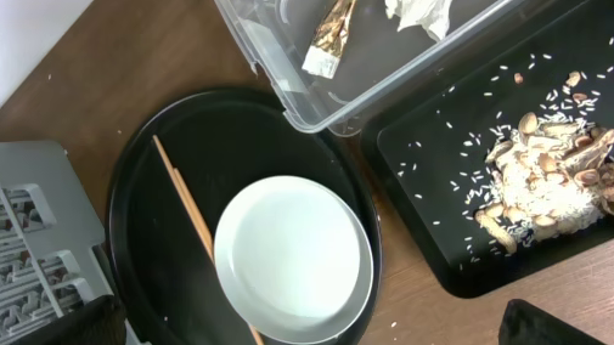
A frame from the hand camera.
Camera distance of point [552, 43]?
Around 0.342 m.
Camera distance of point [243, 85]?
Around 0.450 m.
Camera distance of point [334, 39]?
Around 0.382 m.
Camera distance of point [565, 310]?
Around 0.355 m.
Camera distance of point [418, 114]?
Around 0.386 m.
